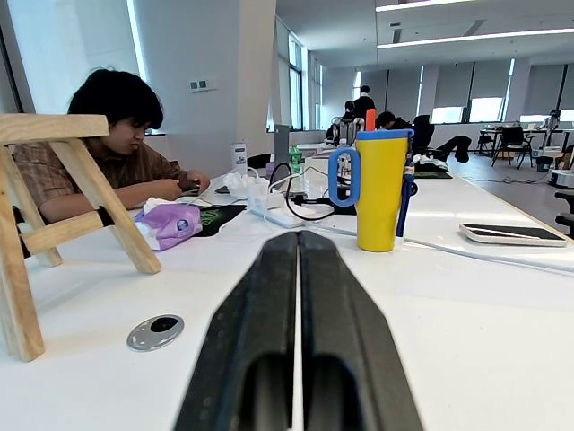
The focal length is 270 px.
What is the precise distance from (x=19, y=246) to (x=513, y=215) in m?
0.894

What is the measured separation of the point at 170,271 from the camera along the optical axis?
0.456 m

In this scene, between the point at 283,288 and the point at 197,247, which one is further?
the point at 197,247

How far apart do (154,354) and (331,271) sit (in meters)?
0.282

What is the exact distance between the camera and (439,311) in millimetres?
325

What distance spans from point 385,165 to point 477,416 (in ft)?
1.111

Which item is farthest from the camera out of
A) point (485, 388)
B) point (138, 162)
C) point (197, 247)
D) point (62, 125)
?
point (138, 162)

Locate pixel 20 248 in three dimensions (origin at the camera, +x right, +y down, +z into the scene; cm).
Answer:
(-27.5, 2.0, 27.4)

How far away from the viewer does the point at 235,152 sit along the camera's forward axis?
4.595ft

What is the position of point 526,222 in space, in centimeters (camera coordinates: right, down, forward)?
(51.6, -1.5, 59.4)

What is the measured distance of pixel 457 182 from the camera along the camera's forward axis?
1.081 m

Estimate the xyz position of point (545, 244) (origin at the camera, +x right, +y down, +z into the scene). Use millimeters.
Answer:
(449, 28, 477)

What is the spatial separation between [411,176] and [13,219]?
1.703 ft

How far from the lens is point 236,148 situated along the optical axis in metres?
1.394

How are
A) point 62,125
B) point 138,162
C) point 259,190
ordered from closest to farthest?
1. point 62,125
2. point 259,190
3. point 138,162

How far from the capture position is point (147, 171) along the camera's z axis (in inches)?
42.16

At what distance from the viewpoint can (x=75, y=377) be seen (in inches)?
9.98

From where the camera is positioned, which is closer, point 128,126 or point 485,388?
point 485,388

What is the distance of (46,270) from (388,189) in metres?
0.608

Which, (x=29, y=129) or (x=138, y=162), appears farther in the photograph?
(x=138, y=162)

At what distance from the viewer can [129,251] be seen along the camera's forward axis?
417mm

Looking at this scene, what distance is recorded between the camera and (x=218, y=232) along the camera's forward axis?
638 mm

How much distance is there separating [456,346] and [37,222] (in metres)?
0.598
